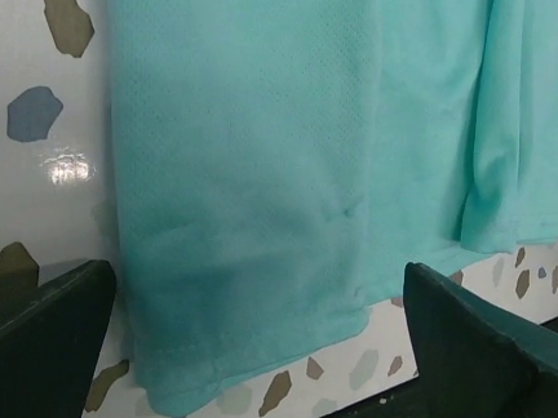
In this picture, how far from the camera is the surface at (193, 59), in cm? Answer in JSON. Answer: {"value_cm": 15}
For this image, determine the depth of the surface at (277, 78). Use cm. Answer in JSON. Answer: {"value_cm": 17}
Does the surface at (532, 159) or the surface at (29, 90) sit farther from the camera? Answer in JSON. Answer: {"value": "surface at (532, 159)"}
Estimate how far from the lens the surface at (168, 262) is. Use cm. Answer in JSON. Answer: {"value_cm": 15}
